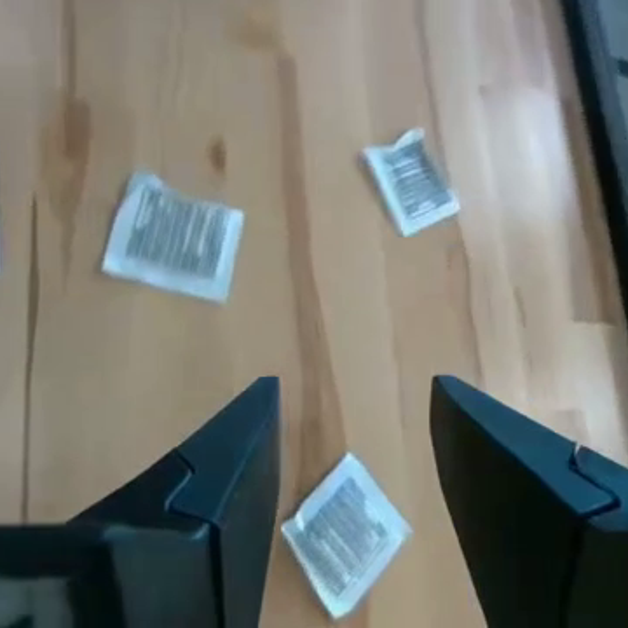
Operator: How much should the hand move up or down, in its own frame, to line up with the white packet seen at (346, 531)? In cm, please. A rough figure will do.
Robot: The gripper's vertical error to the white packet seen at (346, 531), expressed in its own frame, is 14 centimeters down.
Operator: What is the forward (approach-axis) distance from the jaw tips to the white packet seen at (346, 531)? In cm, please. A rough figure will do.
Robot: Projected onto the approach axis, the distance from the fingertips to the white packet seen at (346, 531) comes to 12 centimeters.
